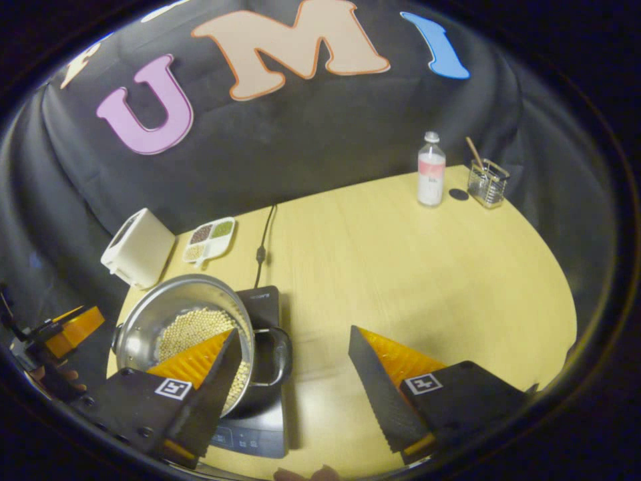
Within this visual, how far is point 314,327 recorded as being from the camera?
0.320 meters

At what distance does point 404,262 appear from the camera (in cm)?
37.8

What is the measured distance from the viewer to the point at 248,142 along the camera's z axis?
43.4cm

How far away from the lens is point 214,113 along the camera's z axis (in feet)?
1.164

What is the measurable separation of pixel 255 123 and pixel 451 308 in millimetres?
564

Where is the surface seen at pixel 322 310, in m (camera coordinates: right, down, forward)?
(0.006, 0.132, 0.341)

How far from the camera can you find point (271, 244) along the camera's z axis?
1.594 ft

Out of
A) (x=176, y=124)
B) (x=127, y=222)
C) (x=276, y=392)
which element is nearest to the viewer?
(x=276, y=392)

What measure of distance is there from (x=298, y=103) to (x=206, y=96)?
8.11 inches

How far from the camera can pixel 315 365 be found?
0.881 feet

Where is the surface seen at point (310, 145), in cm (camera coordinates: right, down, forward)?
(-1.7, -26.0, 47.1)

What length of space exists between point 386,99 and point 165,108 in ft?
1.696

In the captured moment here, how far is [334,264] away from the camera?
409mm

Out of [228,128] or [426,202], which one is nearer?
[228,128]

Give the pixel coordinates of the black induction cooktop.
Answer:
(259,421)

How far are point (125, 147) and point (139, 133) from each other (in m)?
0.059

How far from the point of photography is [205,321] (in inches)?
10.36

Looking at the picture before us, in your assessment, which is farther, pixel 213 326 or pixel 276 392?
pixel 213 326
